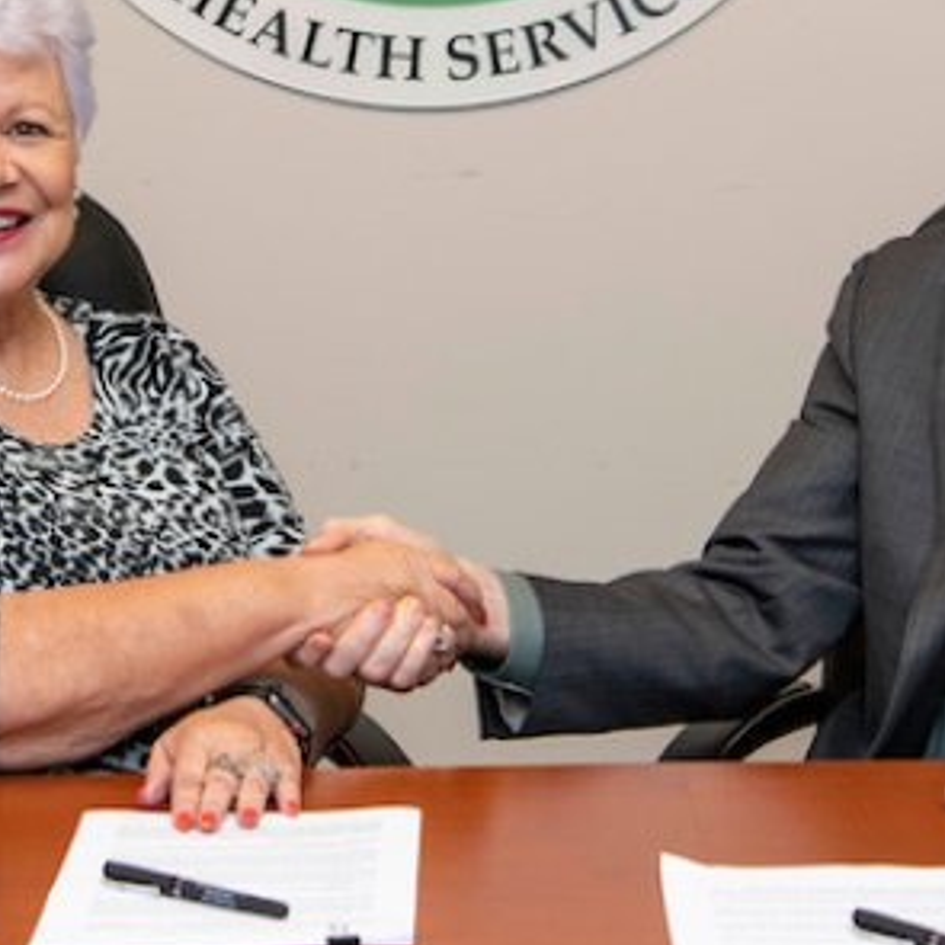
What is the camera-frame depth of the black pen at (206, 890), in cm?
172.7
